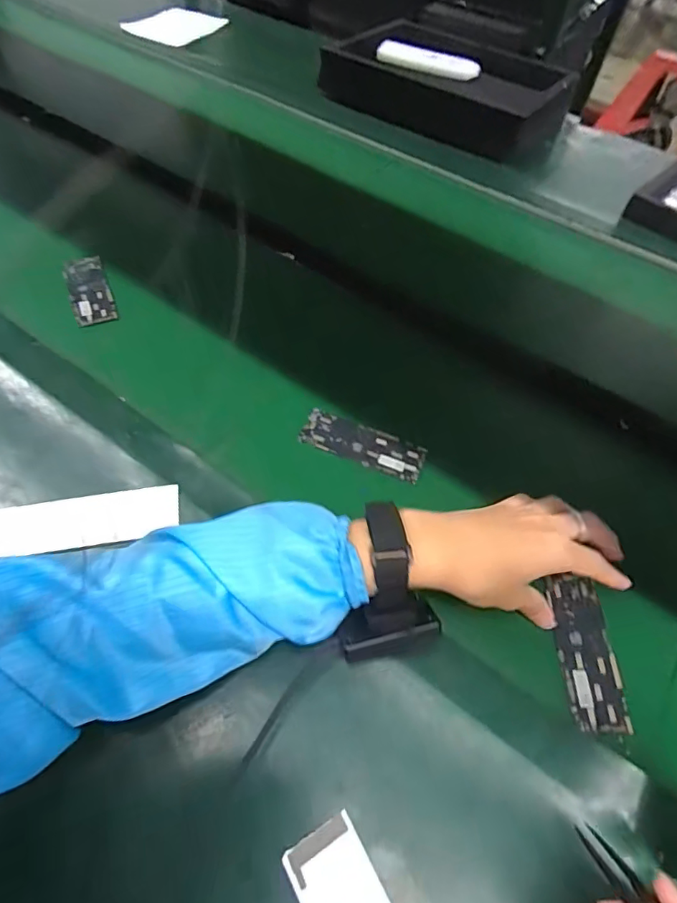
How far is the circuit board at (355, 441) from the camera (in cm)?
50.0
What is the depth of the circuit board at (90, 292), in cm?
60.1
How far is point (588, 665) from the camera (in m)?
0.390
